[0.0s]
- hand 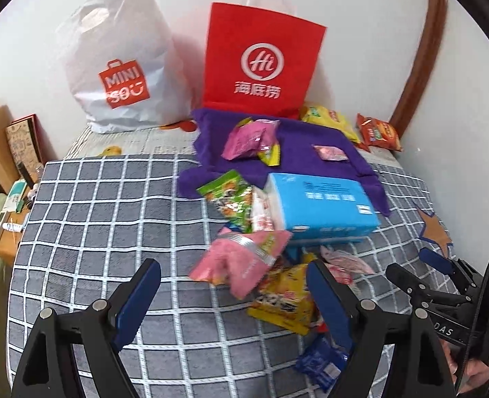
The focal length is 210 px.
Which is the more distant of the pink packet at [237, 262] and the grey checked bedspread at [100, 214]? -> The grey checked bedspread.
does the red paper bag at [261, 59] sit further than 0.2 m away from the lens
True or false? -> True.
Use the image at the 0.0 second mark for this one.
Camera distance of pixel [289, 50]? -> Approx. 0.341 m.
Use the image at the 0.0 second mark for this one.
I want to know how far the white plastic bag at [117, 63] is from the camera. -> Approx. 0.263 m.
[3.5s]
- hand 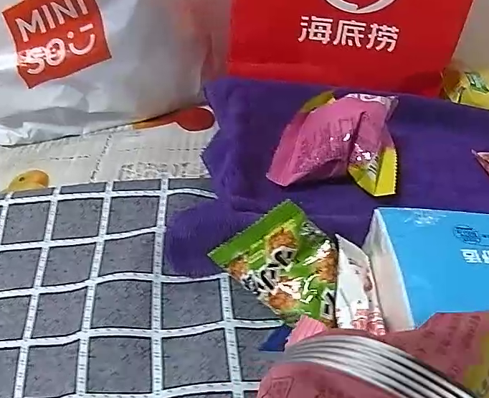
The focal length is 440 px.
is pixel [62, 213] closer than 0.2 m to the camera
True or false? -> False.
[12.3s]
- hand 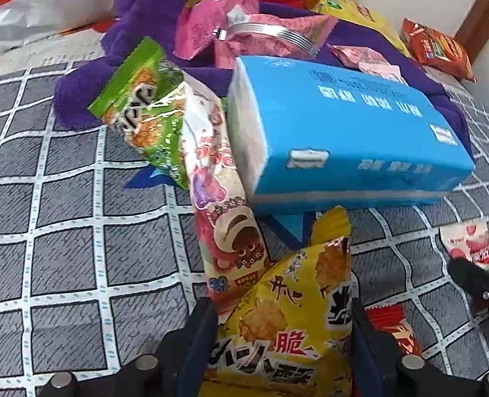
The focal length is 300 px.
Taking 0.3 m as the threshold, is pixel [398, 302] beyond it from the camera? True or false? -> False.
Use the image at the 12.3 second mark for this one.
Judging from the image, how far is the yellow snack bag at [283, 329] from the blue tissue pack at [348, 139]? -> Approx. 0.092 m.
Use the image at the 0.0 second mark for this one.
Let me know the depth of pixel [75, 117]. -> Approx. 0.448 m.
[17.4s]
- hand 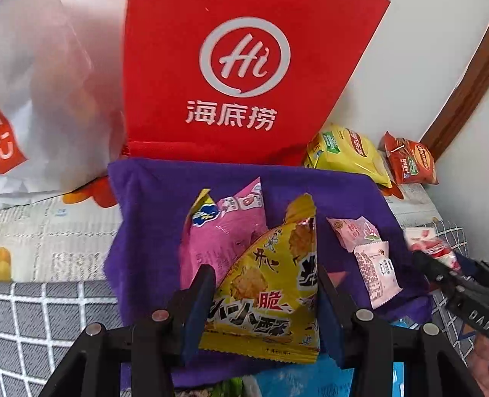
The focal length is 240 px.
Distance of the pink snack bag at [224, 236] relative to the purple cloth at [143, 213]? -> Approx. 0.087 m.
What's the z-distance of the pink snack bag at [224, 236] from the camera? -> Approx. 0.174 m.
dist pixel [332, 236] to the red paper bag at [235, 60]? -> Approx. 0.225 m.
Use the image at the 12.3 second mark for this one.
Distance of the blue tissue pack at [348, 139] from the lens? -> Approx. 0.136 m.
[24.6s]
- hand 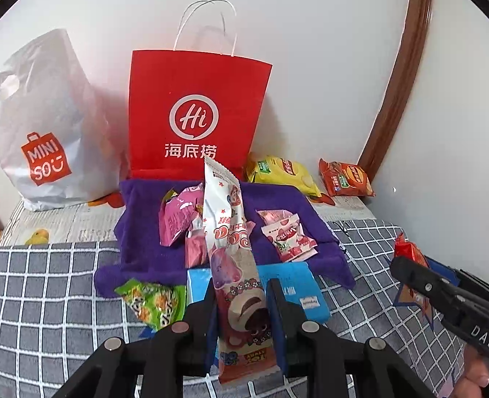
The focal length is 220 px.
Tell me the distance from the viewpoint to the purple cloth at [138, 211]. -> Approx. 0.327 m.
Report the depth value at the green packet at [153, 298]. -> Approx. 0.205 m.
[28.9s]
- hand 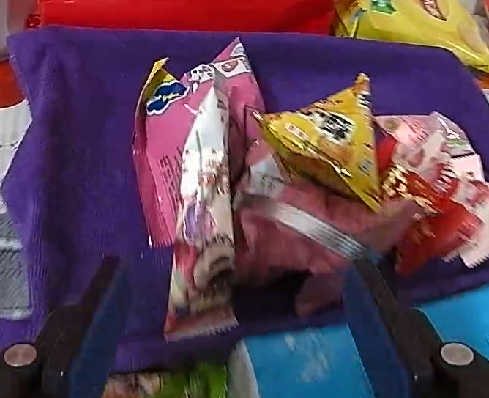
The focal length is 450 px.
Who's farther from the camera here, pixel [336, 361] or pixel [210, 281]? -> Pixel [210, 281].
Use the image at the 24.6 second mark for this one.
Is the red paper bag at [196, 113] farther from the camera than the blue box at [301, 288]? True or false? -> True.
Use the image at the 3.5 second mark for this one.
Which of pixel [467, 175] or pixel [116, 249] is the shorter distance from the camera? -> Pixel [116, 249].
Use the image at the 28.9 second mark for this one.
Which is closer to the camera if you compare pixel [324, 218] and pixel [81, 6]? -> Pixel [324, 218].
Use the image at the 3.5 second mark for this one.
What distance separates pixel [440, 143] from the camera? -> Approx. 0.410 m.
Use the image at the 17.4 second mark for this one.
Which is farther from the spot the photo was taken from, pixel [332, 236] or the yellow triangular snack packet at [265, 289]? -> Pixel [332, 236].
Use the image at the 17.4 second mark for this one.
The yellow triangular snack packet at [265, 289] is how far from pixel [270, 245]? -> Approx. 0.020 m.
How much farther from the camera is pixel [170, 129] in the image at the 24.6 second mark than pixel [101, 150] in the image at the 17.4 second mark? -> 0.130 m.
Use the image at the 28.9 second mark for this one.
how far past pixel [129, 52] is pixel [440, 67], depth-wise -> Approx. 0.070 m.
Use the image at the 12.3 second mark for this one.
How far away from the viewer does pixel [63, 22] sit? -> Approx. 0.268 m.
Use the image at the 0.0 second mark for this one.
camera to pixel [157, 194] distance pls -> Approx. 0.280 m.
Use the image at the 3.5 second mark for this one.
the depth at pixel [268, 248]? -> Approx. 0.229 m.
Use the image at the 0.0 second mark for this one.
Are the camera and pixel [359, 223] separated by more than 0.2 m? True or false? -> True.
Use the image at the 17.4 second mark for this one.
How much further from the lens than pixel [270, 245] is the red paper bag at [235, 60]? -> Approx. 0.092 m.
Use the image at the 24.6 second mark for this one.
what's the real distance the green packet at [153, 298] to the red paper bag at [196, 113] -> Approx. 0.294 m.
